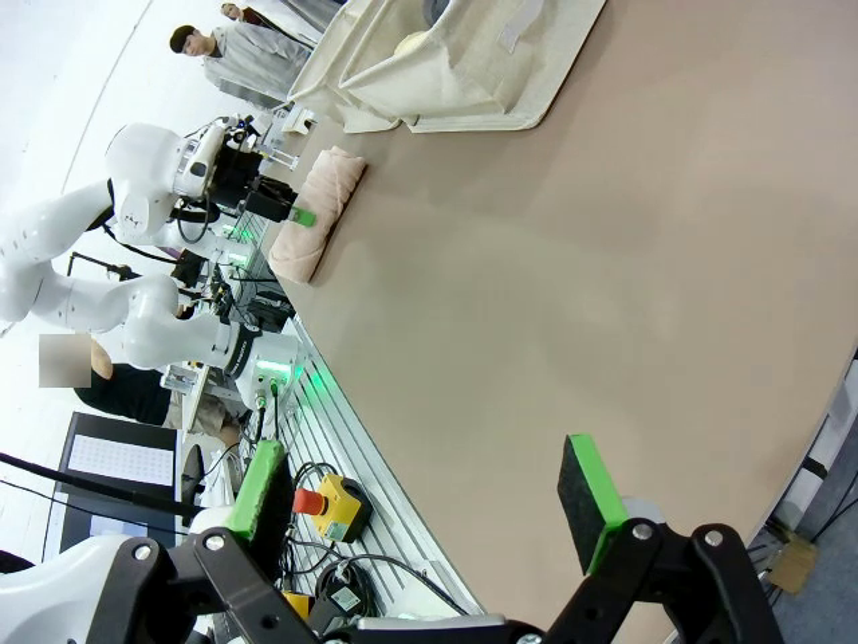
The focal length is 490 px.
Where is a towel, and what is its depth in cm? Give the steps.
Position in the image: (296, 251)
Edge pixels: (283, 278), (346, 152)
Size in pixels = √((346 − 283)² + (278 − 152)²) = 141 px
True size ≈ 21.6 cm
Depth = focal length × true size / size in pixels = 490 × 21.6 / 141 = 75.1 cm
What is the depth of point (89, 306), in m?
0.824
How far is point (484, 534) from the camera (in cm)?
30.3
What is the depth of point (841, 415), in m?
0.180
